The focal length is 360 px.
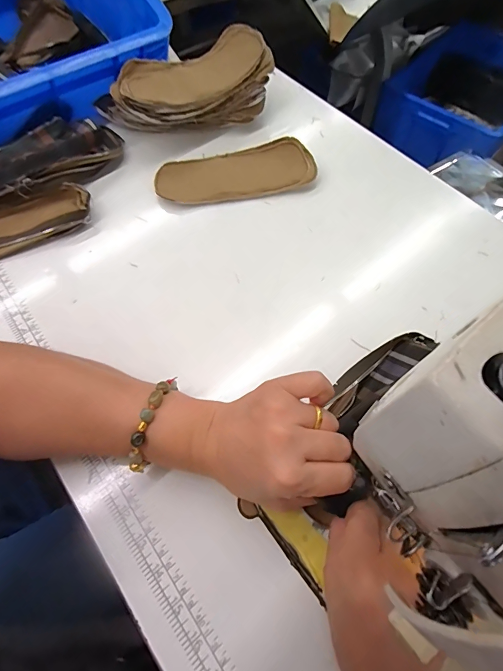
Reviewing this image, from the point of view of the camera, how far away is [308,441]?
0.748 feet

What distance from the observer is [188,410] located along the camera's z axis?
279mm

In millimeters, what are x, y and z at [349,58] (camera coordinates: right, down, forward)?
(295, -833, 1079)

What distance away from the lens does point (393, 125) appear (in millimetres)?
1055

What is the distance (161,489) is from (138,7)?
0.634m

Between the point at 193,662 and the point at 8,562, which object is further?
the point at 8,562

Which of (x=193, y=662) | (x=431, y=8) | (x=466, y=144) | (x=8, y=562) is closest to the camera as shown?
(x=193, y=662)

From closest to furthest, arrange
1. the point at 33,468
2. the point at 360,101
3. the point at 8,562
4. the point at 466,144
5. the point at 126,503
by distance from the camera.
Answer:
the point at 126,503 → the point at 8,562 → the point at 33,468 → the point at 466,144 → the point at 360,101

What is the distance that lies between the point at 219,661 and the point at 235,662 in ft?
0.038

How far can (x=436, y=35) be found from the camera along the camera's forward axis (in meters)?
1.146

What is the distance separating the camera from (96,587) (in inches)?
14.18

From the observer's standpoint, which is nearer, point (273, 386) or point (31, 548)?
point (273, 386)

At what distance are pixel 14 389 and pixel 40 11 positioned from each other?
0.687 m

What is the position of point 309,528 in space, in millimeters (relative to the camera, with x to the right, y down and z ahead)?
(46, 152, 282)

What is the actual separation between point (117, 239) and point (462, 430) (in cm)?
40.1

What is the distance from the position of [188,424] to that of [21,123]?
0.474 m

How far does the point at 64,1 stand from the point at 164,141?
1.253 ft

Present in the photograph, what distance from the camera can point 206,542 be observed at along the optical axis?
0.279 metres

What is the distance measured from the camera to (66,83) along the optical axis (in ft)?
1.506

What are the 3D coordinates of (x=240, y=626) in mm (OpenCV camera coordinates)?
(-8, 207, 254)

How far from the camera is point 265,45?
1.500 ft

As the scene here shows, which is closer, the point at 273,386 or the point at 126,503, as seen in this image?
the point at 273,386

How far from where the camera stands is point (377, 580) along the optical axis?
0.653 ft
